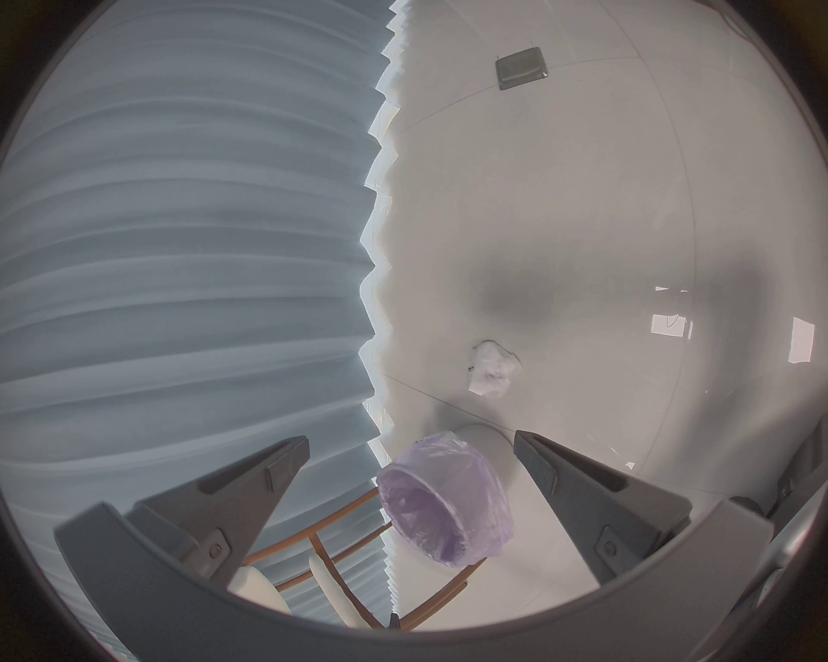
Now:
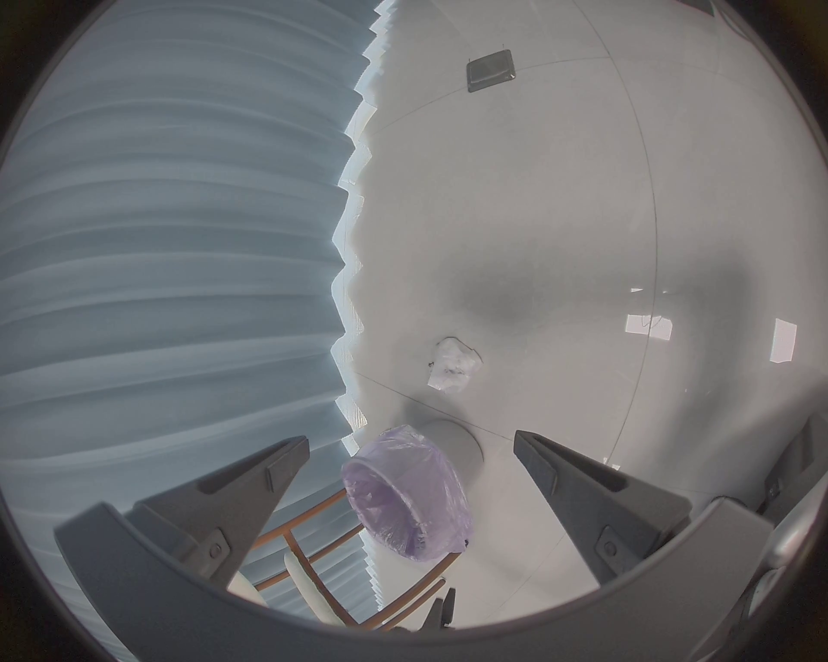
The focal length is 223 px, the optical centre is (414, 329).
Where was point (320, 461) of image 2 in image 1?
[345, 464]
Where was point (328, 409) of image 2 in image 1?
[355, 412]
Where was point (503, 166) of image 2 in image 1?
[541, 165]
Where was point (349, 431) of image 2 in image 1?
[377, 434]
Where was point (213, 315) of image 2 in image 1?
[240, 318]
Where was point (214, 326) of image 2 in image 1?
[242, 329]
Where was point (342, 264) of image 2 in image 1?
[371, 265]
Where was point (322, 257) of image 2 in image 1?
[350, 259]
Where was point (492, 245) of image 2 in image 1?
[532, 246]
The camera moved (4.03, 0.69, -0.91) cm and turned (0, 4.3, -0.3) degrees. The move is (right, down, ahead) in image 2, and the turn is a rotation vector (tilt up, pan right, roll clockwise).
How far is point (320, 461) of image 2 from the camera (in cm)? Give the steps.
In image 1: (345, 464)
Lens distortion: too large to triangulate
Depth ≈ 73.3 cm
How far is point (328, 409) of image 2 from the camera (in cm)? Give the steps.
In image 1: (355, 412)
Lens distortion: small
Corrected for the turn = (355, 412) rotated by (0, -4.3, 0.3) degrees = (336, 414)
Shift in x = 336 - 328 = 8 px, too small to triangulate
Depth ≈ 74.3 cm
